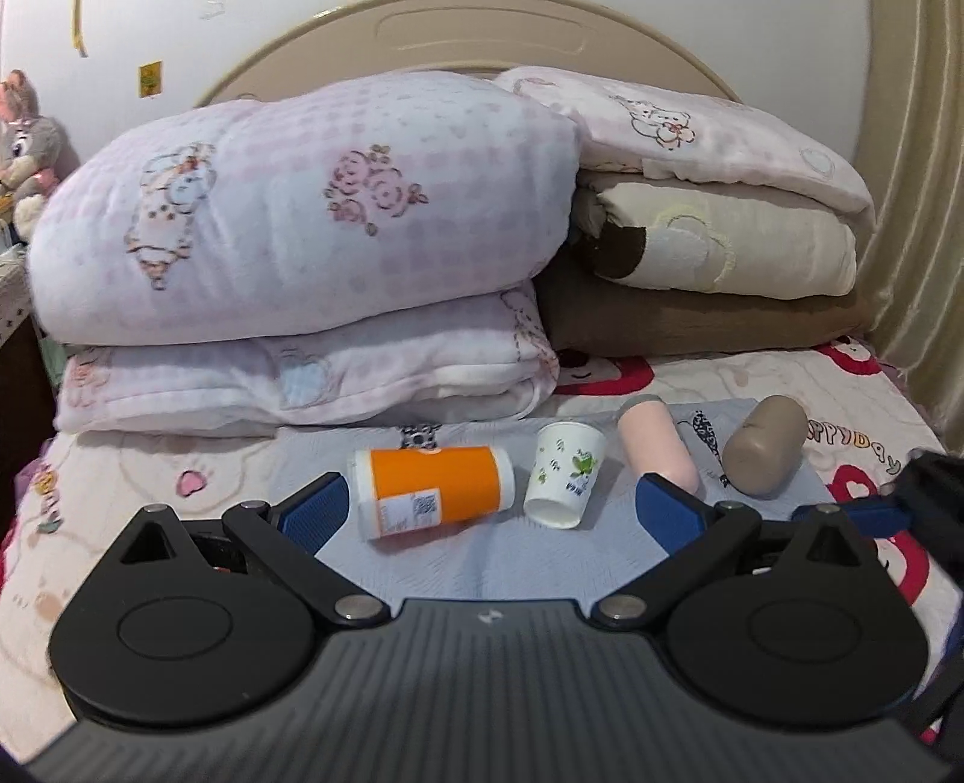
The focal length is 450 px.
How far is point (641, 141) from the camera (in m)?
0.467
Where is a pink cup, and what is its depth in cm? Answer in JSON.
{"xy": [654, 447], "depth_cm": 40.8}
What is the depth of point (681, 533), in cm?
10.9
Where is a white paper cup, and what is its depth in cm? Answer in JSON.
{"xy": [570, 450], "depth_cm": 39.3}
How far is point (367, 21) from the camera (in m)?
0.639
